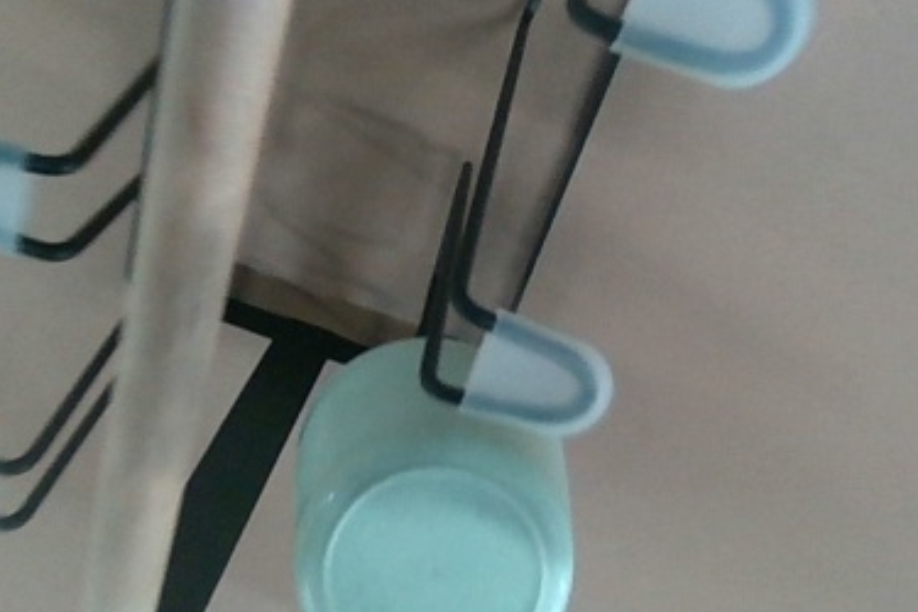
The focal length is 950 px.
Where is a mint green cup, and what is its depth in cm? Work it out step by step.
Pixel: (432, 556)
Endpoints: (294, 520), (571, 520)
Span in the image = 571 − 294 = 277 px
Physical span ≈ 6.0 cm
Distance = focal length × physical span ÷ span in the image = 950 × 6.0 ÷ 277 = 20.6 cm
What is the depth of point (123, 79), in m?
0.30
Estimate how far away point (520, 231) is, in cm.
31.4
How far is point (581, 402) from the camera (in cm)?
16.5
